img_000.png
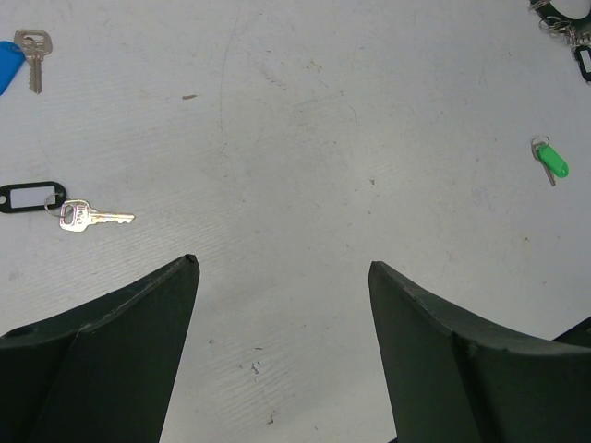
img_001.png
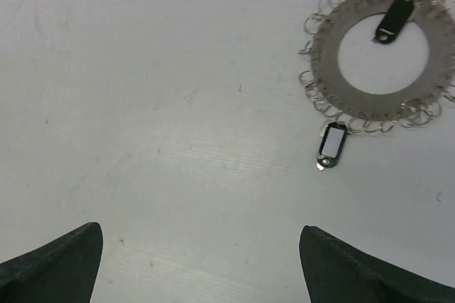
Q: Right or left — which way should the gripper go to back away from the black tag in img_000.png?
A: Right.
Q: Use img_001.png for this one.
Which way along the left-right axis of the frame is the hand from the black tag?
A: Left.
